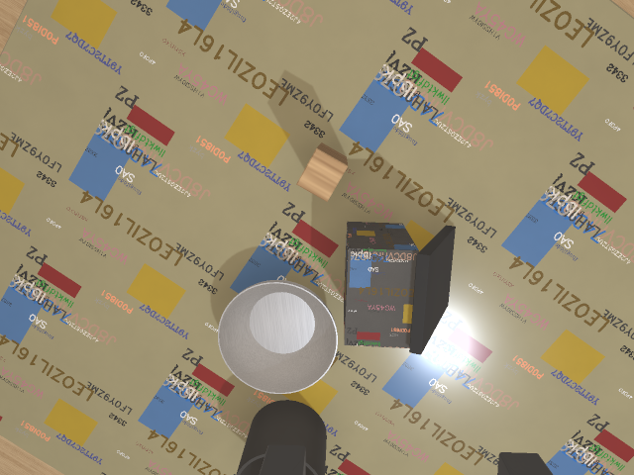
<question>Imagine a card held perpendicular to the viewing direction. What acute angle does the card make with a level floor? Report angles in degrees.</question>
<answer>14 deg</answer>
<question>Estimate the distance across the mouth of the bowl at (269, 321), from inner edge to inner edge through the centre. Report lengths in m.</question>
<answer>0.118 metres</answer>
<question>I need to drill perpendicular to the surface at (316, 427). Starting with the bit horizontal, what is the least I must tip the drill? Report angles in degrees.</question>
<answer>0 deg</answer>
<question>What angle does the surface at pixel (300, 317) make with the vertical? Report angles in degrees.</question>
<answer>90 deg</answer>
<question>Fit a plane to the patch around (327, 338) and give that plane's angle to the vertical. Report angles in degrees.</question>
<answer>34 deg</answer>
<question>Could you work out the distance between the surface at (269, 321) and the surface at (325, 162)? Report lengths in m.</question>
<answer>0.214 metres</answer>
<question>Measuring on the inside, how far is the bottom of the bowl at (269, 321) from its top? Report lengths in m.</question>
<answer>0.041 metres</answer>
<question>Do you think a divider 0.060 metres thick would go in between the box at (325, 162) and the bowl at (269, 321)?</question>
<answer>yes</answer>
